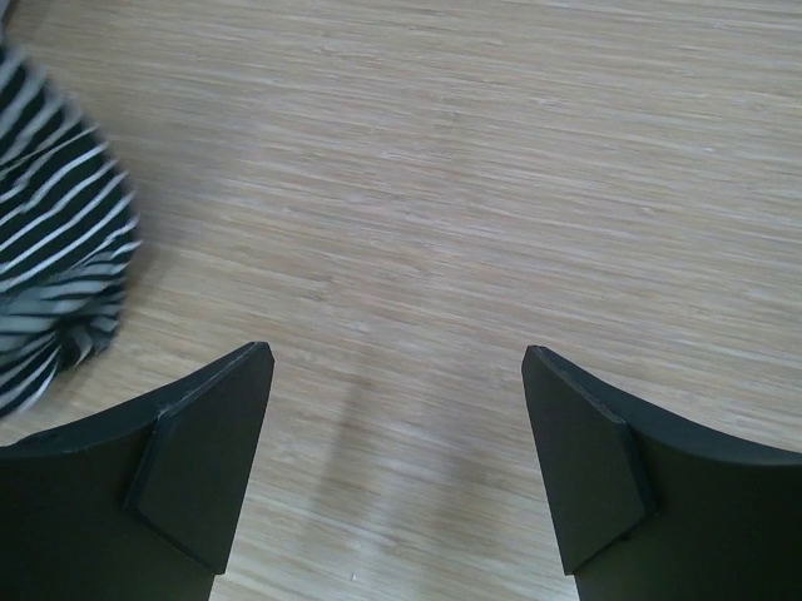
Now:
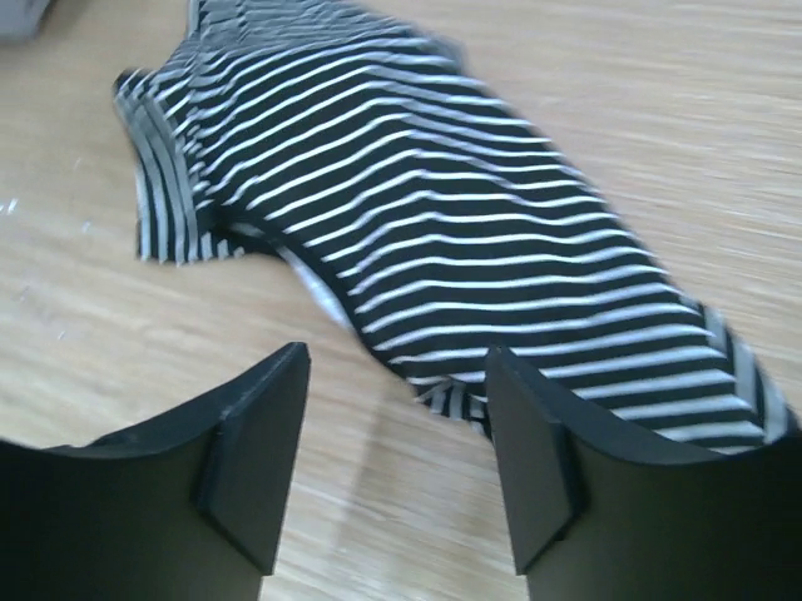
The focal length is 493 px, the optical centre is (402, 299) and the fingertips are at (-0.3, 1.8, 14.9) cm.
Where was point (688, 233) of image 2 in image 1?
[689, 238]
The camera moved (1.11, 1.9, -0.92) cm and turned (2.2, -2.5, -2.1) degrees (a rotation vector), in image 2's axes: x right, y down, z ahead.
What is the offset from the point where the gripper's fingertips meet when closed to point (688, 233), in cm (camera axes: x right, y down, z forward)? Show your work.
In image 1: (689, 238)
Lens distortion: small
Without the rotation = (689, 238) rotated by (-2.2, 2.5, 2.1) degrees = (719, 267)
Parallax in y = 267 - 233 = 34 px
Pixels from centre = 267 - 299 = -32 px
Depth = (focal length × move down - pixels from centre × move ahead) / parallax = (493 × 1.9 - (-32) × (-0.92)) / 34 = (936.7 - 29.44) / 34 = 907.26 / 34 = 26.7 cm
Right of the camera ≈ 15.7 cm
Down from the camera ≈ -3.6 cm
From the fingertips = (right, down, depth) - fingertips = (15.7, -3.6, 26.7) - (-0.3, 1.8, 14.9) = (16.0, -5.4, 11.8) cm
Between the fingers? no
